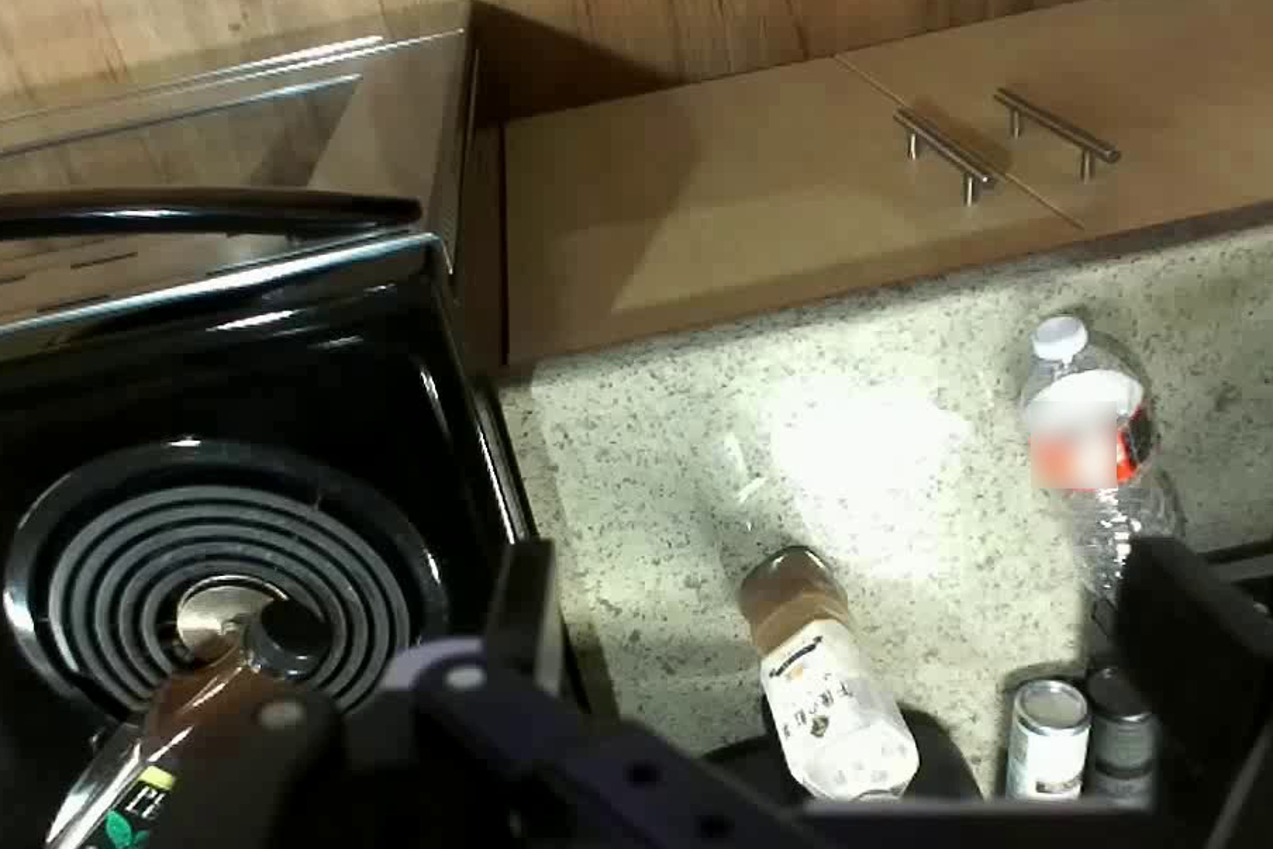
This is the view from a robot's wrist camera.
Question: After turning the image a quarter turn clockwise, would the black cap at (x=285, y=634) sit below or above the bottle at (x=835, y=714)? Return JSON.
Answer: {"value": "above"}

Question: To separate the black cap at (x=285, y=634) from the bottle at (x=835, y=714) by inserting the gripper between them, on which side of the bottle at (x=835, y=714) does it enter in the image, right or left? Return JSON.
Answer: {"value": "left"}

